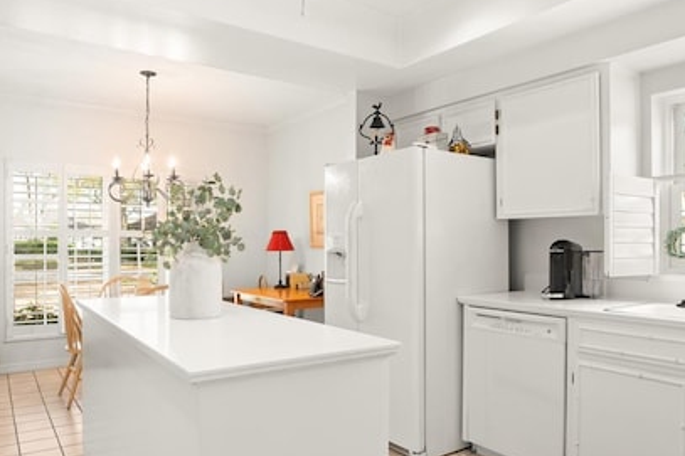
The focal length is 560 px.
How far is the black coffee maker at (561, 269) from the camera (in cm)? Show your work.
Opposite edges: (567, 239), (561, 298)
Physical span ~ 34.3 cm
Span in pixels = sqrt((567 - 561)**2 + (298 - 239)**2) = 59 px
Depth = focal length * physical span / span in pixels = 560 * 34.3 / 59 = 325.6 cm
